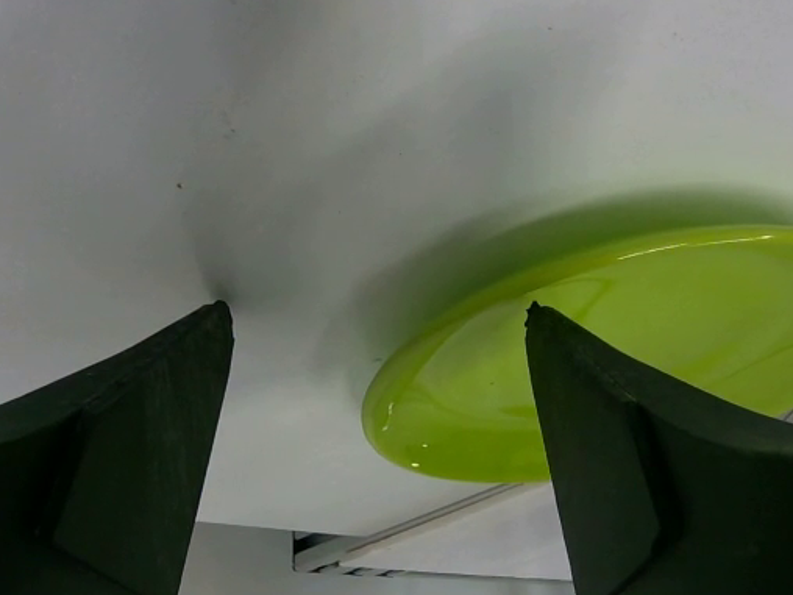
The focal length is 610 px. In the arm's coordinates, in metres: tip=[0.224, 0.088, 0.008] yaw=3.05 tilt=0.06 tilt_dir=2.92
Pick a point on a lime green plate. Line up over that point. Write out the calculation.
Lime green plate: at (754, 313)
Where the gripper would land: (376, 292)
Gap right in the picture ≈ 0.106 m
Gap up in the picture ≈ -0.018 m
Picture right, in the arm's axes = (cos(yaw), sin(yaw)) = (cos(3.05), sin(3.05)) = (-0.996, 0.091)
Picture up, in the arm's axes = (-sin(yaw), cos(yaw)) = (-0.091, -0.996)
Move = gap right · picture right + gap up · picture up = 0.106 · (-0.996, 0.091) + (-0.018) · (-0.091, -0.996) = (-0.104, 0.028) m
Target = tip + move = (0.224, 0.088) + (-0.104, 0.028) = (0.120, 0.116) m
Length of the move = √((-0.104)² + 0.028²) = 0.108 m
Lined up already (within 0.02 m)? 0.108 ≥ 0.02, so no
